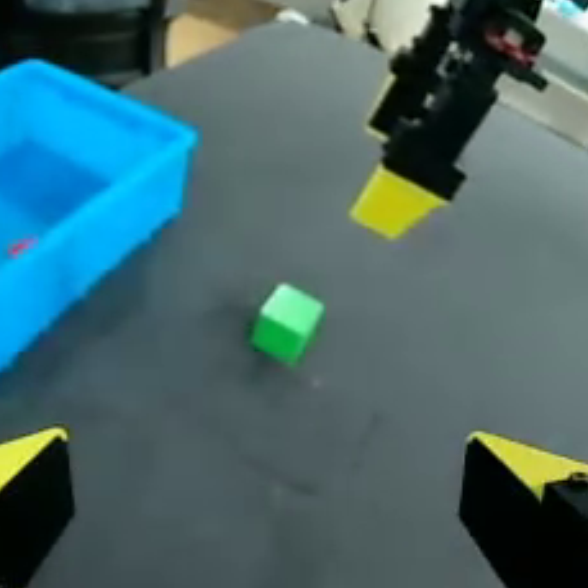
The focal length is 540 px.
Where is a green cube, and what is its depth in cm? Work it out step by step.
Pixel: (286, 324)
Opposite edges: (269, 355), (304, 292)
Apparent size = √((304 - 269)² + (355 - 292)²) = 72 px
Actual size ≈ 4.4 cm
Depth = focal length · actual size / apparent size = 540 · 4.4 / 72 = 33.0 cm
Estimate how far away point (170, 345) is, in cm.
31.6
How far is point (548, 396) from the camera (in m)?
0.350
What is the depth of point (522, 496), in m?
0.076
